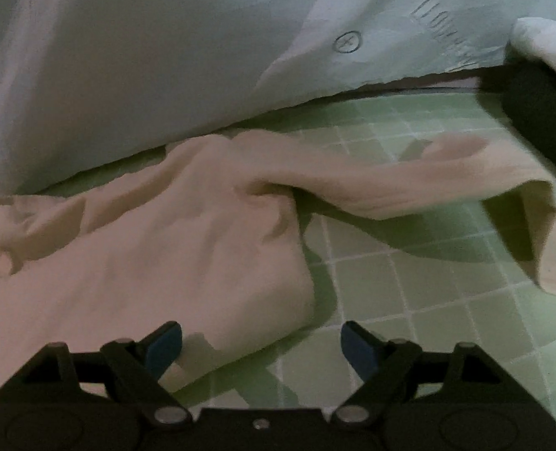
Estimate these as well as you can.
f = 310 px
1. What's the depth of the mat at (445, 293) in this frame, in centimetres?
About 15.9 cm from the camera.
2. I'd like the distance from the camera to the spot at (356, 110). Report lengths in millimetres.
Roughly 327 mm.
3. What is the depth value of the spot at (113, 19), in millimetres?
202 mm from the camera.
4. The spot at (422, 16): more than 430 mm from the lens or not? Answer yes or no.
No
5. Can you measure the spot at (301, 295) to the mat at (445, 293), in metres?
Straight line: 0.086 m.
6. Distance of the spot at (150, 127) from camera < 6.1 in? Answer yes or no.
No
